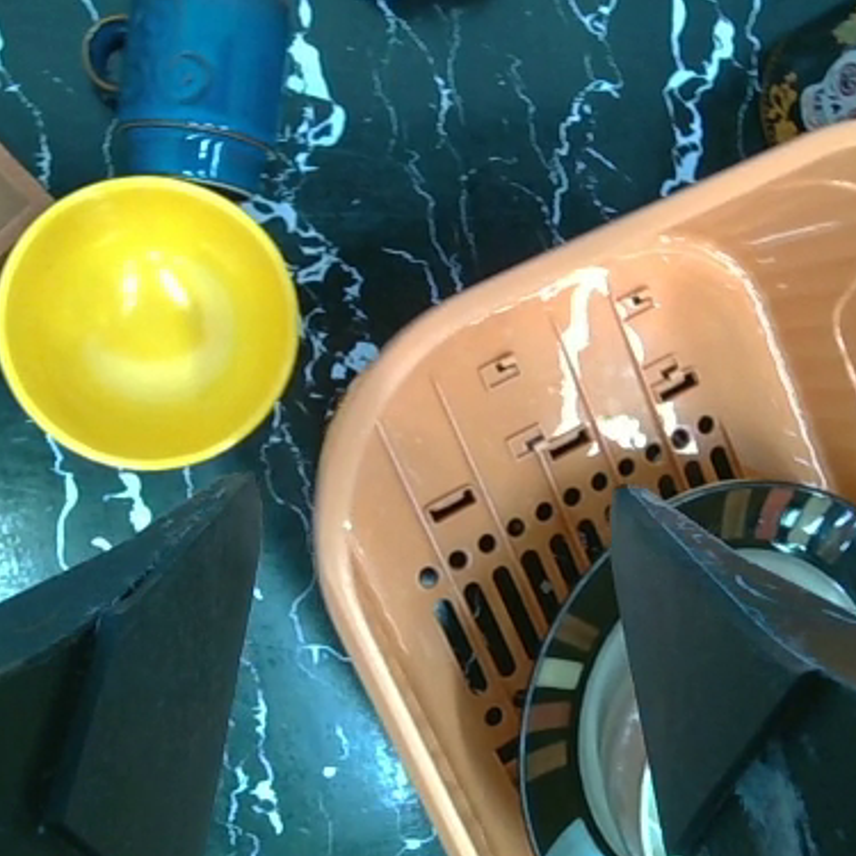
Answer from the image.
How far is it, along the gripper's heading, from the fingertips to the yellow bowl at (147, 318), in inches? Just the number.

7.0

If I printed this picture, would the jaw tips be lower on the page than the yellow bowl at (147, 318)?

yes

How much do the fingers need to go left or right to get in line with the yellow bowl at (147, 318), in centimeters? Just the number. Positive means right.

-12.5

